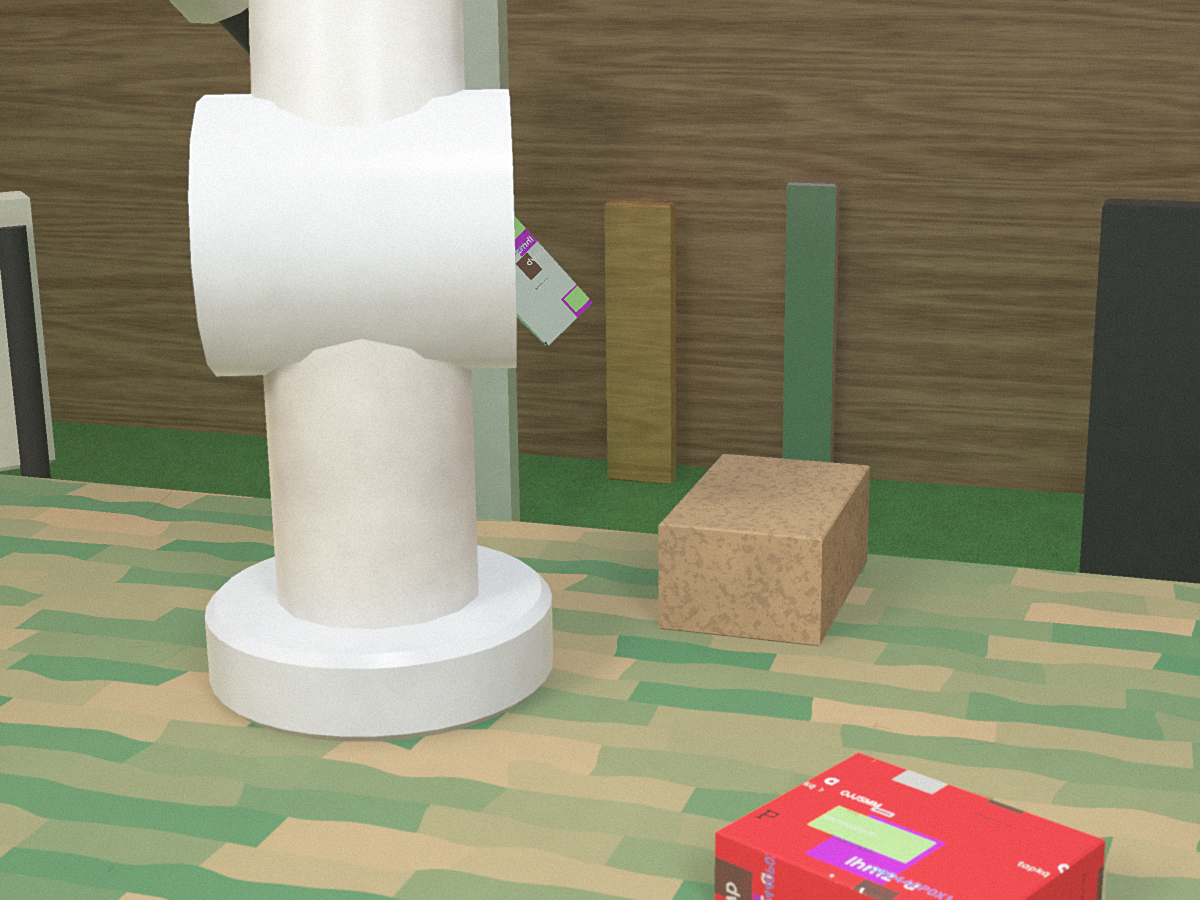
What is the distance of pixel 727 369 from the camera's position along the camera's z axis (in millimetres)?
3754

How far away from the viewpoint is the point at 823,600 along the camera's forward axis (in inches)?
31.45

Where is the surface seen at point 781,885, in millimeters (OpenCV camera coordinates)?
(54, 130, 577)

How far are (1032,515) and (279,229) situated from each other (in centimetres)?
298.5

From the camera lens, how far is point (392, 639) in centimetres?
72.1

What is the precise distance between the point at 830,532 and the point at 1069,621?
11.3cm

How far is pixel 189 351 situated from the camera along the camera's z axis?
406.7cm

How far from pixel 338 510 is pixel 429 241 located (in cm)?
11.0

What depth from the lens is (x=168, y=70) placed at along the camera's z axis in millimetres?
3899

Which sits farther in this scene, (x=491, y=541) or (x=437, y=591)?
(x=491, y=541)

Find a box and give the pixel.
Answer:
[764, 549]

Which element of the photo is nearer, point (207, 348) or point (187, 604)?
point (207, 348)

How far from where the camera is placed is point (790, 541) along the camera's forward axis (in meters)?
0.790

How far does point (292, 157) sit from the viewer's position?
26.80 inches

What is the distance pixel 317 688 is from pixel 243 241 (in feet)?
0.542

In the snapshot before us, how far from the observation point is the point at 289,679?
0.713 meters

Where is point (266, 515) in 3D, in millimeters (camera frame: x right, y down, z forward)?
(-168, 33, 973)

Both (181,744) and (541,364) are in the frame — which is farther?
(541,364)
